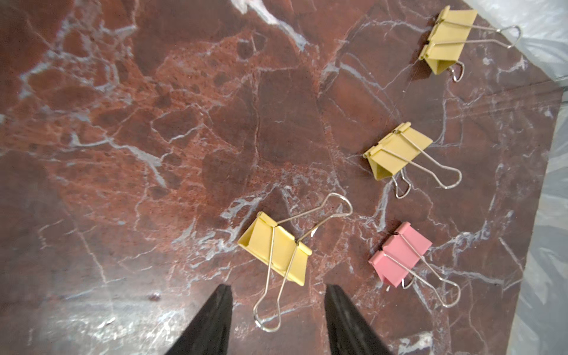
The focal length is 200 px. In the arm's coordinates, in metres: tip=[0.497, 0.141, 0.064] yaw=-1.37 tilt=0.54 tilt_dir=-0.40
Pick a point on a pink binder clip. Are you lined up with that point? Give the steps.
Pink binder clip: at (405, 248)
Where the gripper would land: (259, 257)
Offset right in the picture ≈ 0.135 m
Offset up in the picture ≈ -0.009 m, after correcting for the viewing angle (in raw pixels, the point is above the landing spot)
Picture right, in the arm's axes = (cos(yaw), sin(yaw)) = (cos(-1.37), sin(-1.37)) = (0.199, -0.980)
Picture up, in the arm's axes = (-sin(yaw), cos(yaw)) = (0.980, 0.199)
Move = offset right * picture right + offset up * picture up = 0.135 * (0.199, -0.980) + (-0.009) * (0.980, 0.199) = (0.018, -0.134) m
New position = tip + move = (0.497, 0.141) + (0.018, -0.134) = (0.515, 0.007) m
Length of the move = sqrt(0.018^2 + (-0.134)^2) = 0.135 m
Lined up (within 0.02 m)? 0.135 >= 0.02, so no
